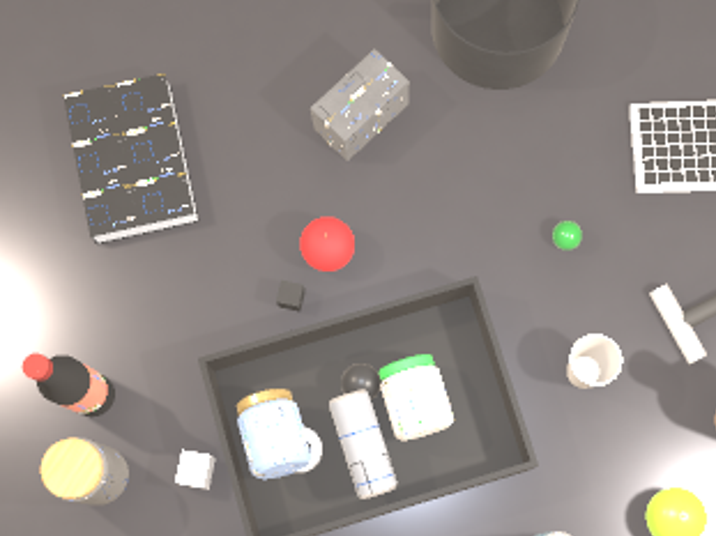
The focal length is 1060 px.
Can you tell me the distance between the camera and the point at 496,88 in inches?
60.24

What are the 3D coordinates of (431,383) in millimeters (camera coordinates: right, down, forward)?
(96, 149, 1350)

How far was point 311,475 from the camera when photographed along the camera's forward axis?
1397 millimetres

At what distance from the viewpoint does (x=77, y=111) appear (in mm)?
1511

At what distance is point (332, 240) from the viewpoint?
1.414 meters

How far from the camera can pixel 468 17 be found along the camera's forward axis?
1.560m

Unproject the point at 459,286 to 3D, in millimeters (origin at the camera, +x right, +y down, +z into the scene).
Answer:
(134, 25, 1383)

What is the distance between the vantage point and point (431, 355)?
1.433 m

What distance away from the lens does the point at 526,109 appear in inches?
60.02

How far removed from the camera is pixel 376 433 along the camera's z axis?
1.331 meters

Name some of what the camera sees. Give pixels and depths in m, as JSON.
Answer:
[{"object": "jar", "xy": [415, 396], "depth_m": 1.339}]
